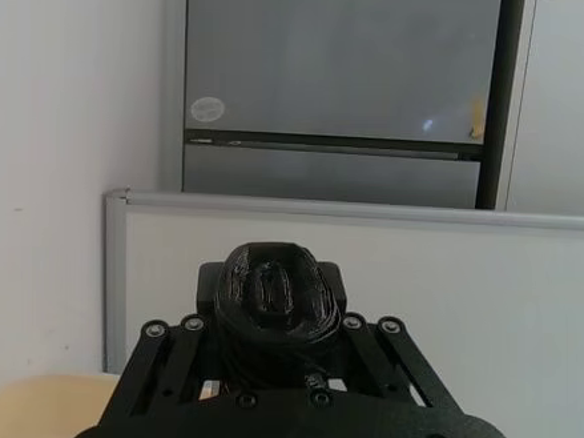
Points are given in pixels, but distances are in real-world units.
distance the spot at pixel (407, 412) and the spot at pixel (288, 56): 96 centimeters
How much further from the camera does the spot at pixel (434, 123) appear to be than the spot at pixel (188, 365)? 89 centimeters
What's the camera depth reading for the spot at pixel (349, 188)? 105 centimeters
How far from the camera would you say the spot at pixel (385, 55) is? 101 centimeters
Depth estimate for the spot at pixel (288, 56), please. 101 centimeters
